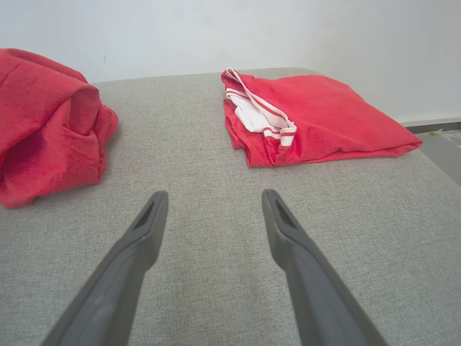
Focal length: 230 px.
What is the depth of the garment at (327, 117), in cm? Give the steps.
Physical span: about 20.7 cm
Opposite edges: (225, 117), (389, 117)
Span in the image = 389 - 225 = 164 px
Distance = focal length * physical span / span in the image = 230 * 20.7 / 164 = 29.0 cm
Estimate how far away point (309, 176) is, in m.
0.247
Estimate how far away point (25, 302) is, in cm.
16.7
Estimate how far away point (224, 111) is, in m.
0.325
